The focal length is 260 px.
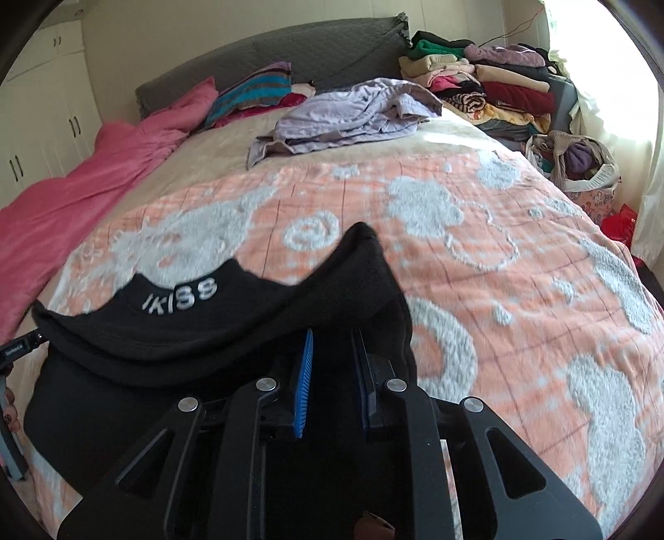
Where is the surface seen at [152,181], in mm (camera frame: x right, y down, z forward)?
(-623, -319, 692)

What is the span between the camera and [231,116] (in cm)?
124.8

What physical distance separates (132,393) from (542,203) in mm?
510

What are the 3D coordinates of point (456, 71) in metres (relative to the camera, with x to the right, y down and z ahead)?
(0.686, -1.087, 0.927)

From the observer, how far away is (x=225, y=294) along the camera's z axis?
0.693 ft

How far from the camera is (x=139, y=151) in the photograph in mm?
788

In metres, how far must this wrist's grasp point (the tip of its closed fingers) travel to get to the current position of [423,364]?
0.069

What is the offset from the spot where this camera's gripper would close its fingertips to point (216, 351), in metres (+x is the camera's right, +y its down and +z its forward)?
(-0.074, 0.014, 0.017)

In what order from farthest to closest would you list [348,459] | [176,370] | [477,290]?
[477,290]
[176,370]
[348,459]

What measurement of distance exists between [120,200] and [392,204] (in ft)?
3.039

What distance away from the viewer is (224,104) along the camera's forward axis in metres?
1.239

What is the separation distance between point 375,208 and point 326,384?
22.5 centimetres

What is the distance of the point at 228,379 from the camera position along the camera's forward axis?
0.448 ft

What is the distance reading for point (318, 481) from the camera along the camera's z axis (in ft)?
0.310

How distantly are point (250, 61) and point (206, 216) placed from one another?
1.737 meters

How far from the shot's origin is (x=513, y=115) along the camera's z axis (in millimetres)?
932

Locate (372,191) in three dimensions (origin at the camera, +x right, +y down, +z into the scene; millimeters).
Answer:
(57, -108, 325)

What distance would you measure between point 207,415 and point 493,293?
0.209 m

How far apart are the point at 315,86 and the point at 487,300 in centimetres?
179.6

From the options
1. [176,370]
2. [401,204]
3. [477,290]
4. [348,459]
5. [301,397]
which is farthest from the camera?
[401,204]

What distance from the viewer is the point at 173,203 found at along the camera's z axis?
419 millimetres

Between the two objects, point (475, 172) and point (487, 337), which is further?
point (475, 172)

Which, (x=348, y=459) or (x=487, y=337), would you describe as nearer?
(x=348, y=459)

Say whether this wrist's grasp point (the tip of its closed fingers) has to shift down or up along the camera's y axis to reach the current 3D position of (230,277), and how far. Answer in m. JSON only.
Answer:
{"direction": "up", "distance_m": 0.032}

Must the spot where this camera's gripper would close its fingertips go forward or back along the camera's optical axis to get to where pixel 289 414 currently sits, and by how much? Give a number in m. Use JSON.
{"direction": "back", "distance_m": 0.064}

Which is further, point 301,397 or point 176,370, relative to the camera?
point 176,370

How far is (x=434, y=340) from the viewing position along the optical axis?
0.162 m
